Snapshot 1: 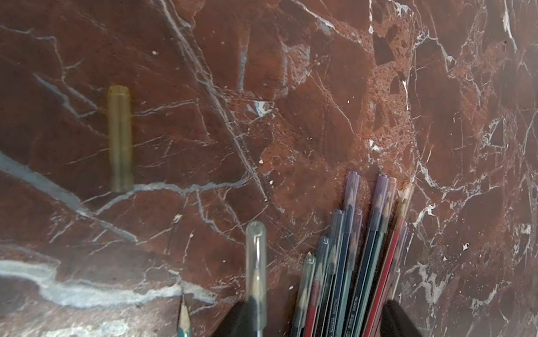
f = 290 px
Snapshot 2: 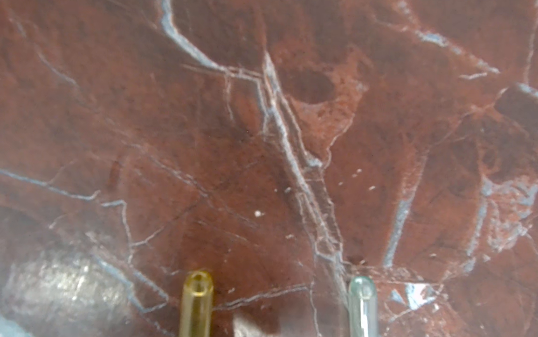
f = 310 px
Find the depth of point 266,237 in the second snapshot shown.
Maybe 9.7 cm.
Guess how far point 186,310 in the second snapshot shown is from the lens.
The camera is 8.9 cm from point 186,310 in the second snapshot shown.
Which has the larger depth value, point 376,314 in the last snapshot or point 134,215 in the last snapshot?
My answer is point 376,314 in the last snapshot.
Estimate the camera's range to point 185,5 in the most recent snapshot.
Roughly 8.3 cm.
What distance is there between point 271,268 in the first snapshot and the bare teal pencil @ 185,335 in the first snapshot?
Best guess: 6.1 cm.
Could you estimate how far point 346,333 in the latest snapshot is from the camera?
The camera is 10.8 cm from point 346,333 in the latest snapshot.
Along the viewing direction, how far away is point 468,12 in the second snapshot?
Close to 9.9 cm.
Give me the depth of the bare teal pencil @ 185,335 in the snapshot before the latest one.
Somewhere near 18.2 cm.
